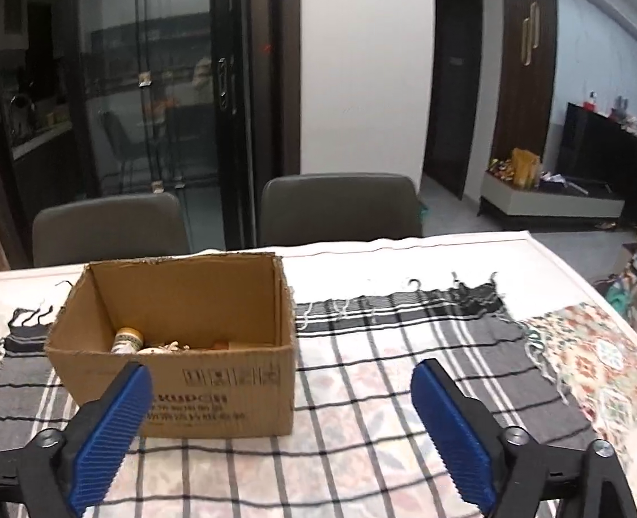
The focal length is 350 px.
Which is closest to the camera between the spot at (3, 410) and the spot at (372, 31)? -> The spot at (3, 410).
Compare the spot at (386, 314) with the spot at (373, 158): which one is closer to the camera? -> The spot at (386, 314).
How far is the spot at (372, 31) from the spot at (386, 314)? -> 124 cm.
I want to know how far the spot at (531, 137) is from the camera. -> 248 cm.
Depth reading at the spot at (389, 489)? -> 30 cm.
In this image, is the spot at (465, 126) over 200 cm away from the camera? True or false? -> True.
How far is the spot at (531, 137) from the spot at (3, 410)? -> 341 cm.
